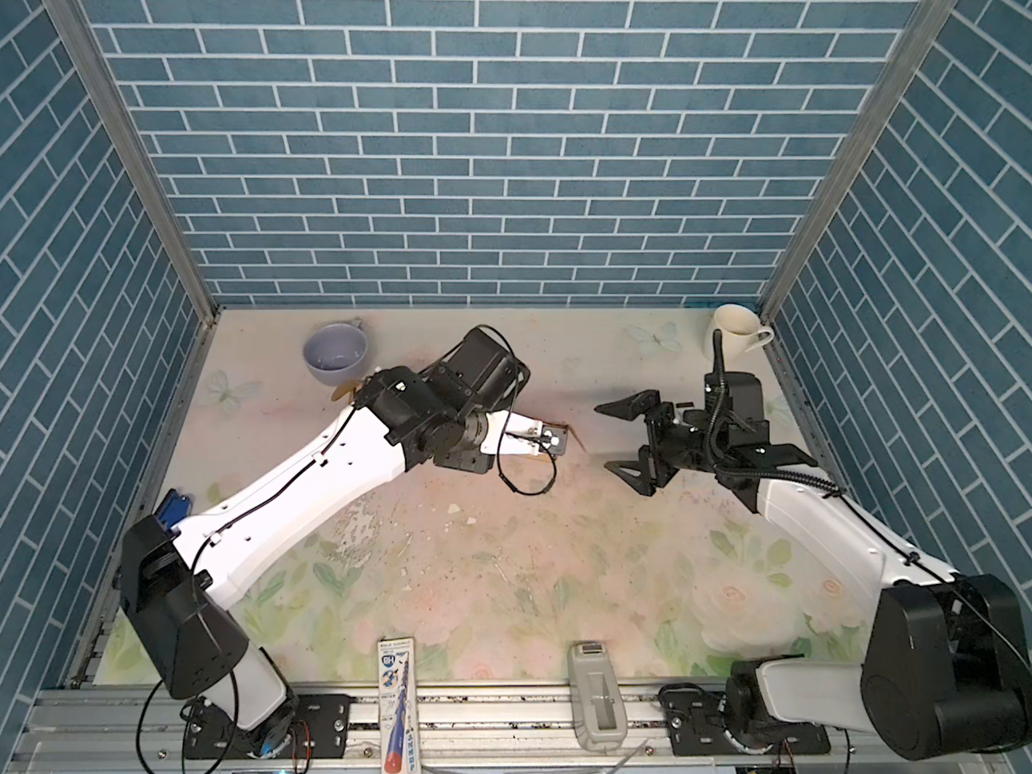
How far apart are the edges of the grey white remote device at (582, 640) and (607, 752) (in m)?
0.13
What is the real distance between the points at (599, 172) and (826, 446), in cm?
65.3
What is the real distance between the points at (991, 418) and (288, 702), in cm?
91.9
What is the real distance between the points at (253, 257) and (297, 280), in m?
0.10
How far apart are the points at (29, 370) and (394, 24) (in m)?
0.68
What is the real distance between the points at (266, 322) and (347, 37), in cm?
59.5
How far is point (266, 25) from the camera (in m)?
0.85
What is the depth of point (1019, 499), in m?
0.70
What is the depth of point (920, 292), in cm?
86.4
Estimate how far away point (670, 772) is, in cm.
72.6
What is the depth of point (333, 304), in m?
1.28
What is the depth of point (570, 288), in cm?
124.7
